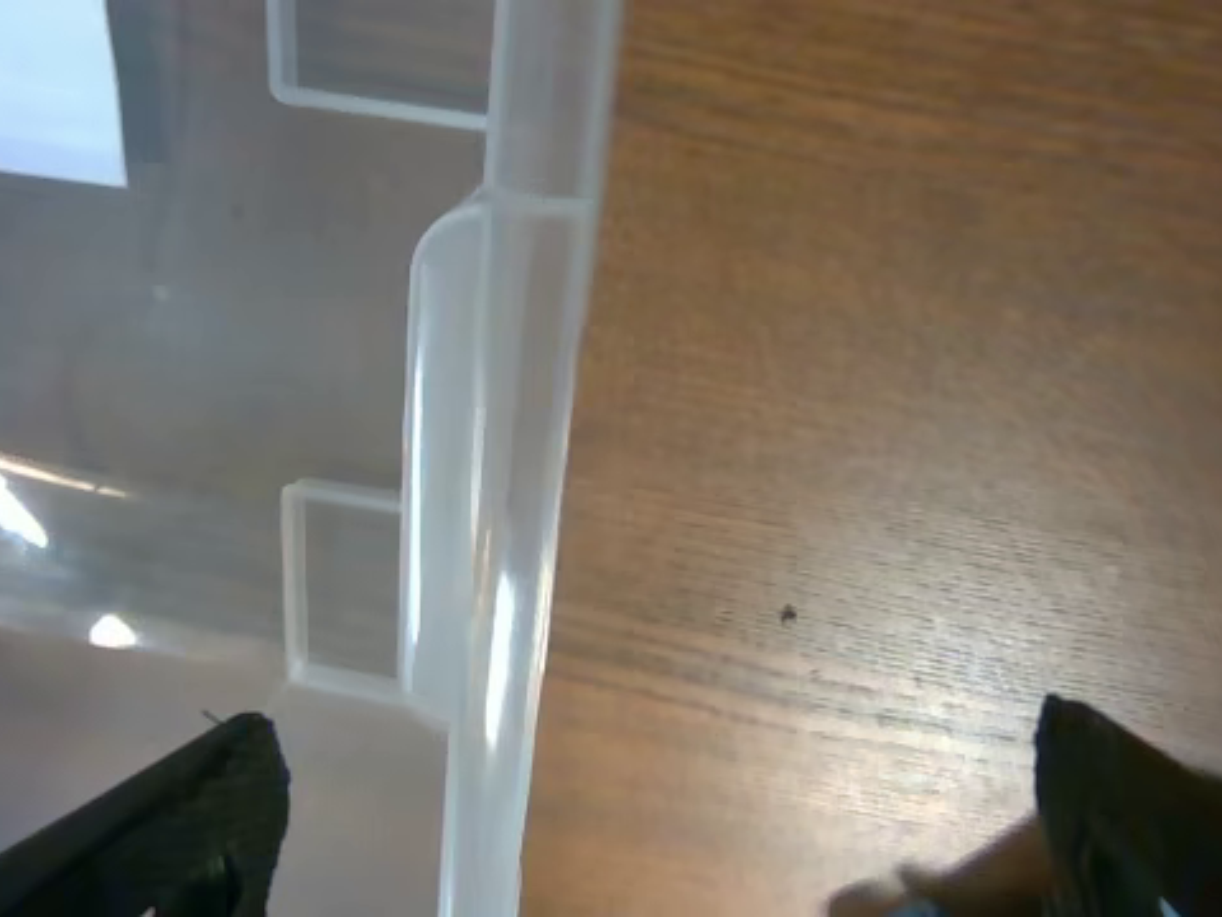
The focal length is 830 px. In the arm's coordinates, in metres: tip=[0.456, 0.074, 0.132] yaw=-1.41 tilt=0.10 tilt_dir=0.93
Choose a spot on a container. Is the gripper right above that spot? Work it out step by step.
Container: at (194, 380)
Spot straight below the gripper: (665, 405)
Offset right in the picture ≈ -0.134 m
Offset up in the picture ≈ 0.004 m
Picture right, in the arm's axes = (cos(yaw), sin(yaw)) = (cos(-1.41), sin(-1.41)) = (0.160, -0.987)
Picture up, in the arm's axes = (-sin(yaw), cos(yaw)) = (0.987, 0.160)
Move = offset right × picture right + offset up × picture up = -0.134 × (0.160, -0.987) + 0.004 × (0.987, 0.160) = (-0.017, 0.133) m
New position = tip + move = (0.456, 0.074) + (-0.017, 0.133) = (0.439, 0.207) m
Length of the move = √((-0.017)² + 0.133²) = 0.134 m
Lined up (within 0.02 m)? 0.134 ≥ 0.02, so no
